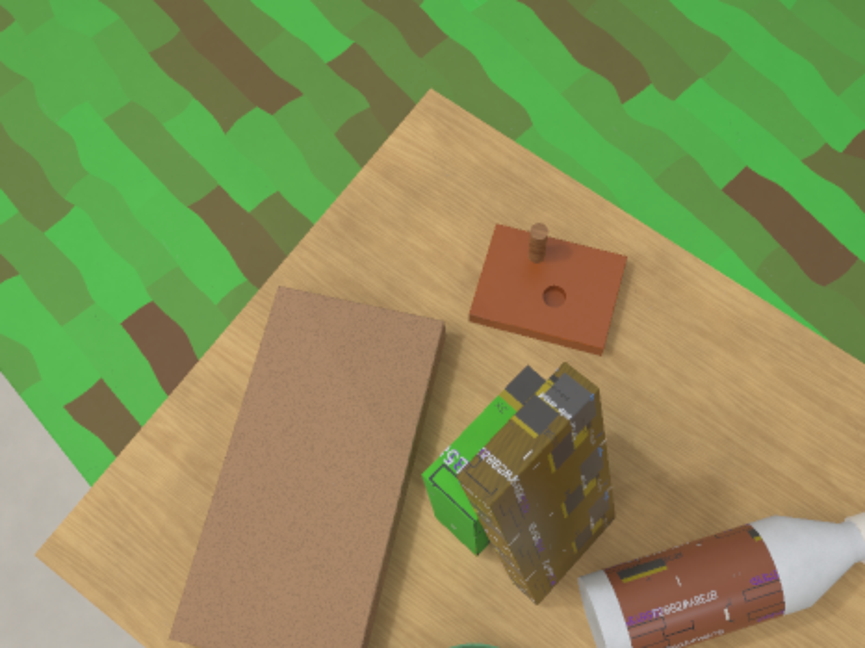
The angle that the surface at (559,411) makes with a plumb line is 80°.
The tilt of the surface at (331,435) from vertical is 90°.
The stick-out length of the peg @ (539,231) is 4 centimeters.
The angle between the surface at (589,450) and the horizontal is 79°.
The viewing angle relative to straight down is 20°.
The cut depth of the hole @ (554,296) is 1 centimeter.
